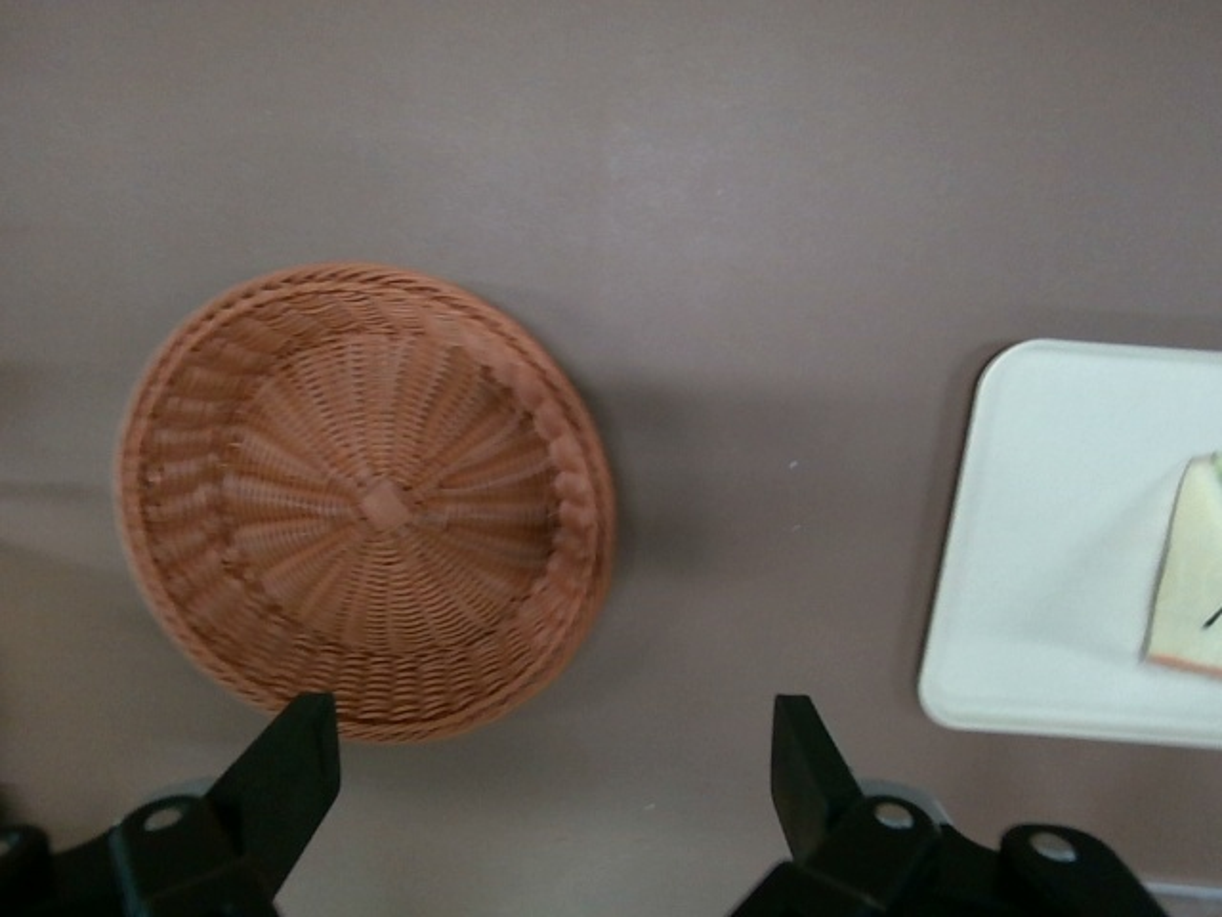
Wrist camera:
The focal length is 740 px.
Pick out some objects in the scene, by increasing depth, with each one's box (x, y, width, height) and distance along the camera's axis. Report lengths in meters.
- white tray: [920, 340, 302, 407]; 0.466 m
- brown wicker basket: [118, 264, 497, 477]; 0.475 m

